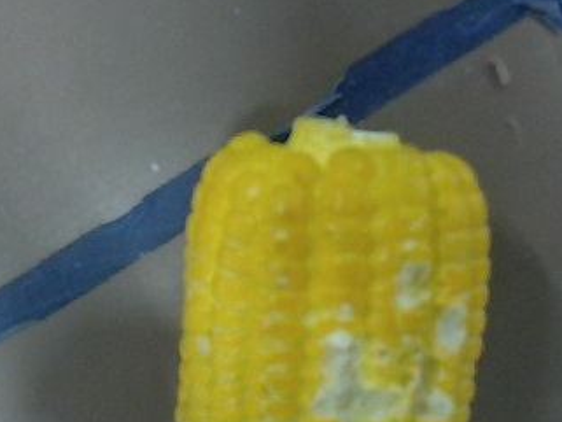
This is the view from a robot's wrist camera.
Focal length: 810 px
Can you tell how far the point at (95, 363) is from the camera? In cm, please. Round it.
Estimated at 17 cm.
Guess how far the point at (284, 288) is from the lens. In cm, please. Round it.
I'd say 12 cm.
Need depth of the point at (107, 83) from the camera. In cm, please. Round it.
Approximately 16 cm.
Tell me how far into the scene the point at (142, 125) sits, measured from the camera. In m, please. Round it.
Close to 0.16 m.
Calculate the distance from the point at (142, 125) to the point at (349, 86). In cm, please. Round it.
My estimate is 4 cm.
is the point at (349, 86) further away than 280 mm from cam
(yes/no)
No
